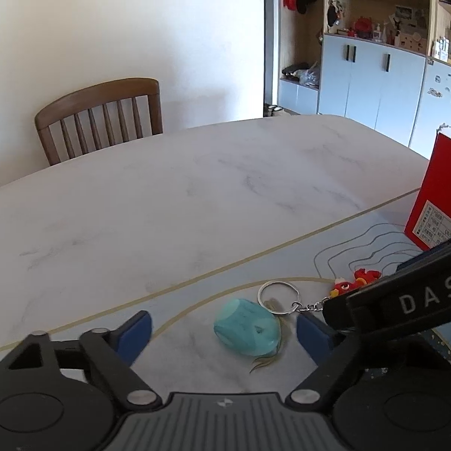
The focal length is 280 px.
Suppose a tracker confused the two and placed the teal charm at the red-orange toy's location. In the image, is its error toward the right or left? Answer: Right.
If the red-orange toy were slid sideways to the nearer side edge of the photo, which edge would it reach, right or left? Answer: Right.
